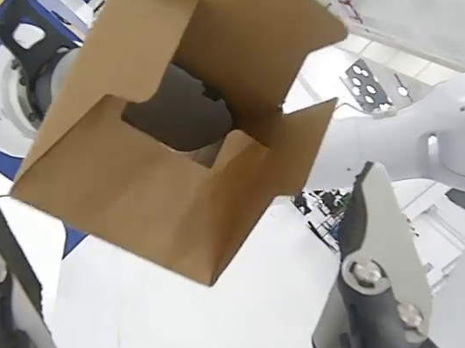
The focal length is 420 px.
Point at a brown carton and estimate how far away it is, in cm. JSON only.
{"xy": [239, 26], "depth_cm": 12.8}
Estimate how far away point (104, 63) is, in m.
0.132
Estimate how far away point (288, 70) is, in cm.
13.8
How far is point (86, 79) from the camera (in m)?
0.132
